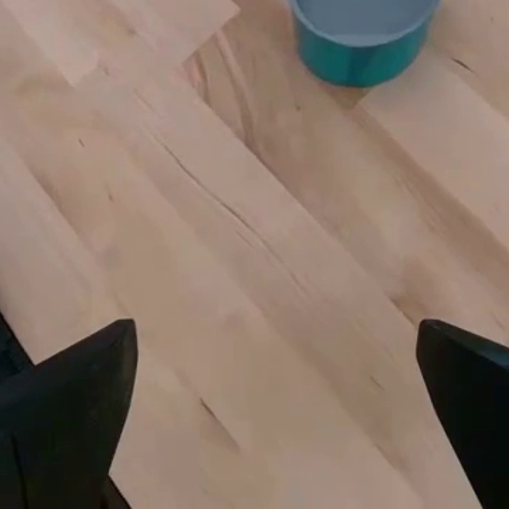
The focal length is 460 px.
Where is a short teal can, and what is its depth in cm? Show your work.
Pixel: (359, 36)
Edge pixels: (297, 43), (423, 43)
Size in pixels = 423 - 297 = 126 px
Physical size ≈ 5.4 cm
Distance from the camera = focal length * physical size / size in pixels = 460 * 5.4 / 126 = 19.7 cm
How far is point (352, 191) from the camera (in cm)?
20.9
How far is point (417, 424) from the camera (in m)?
0.189
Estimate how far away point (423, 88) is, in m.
0.211
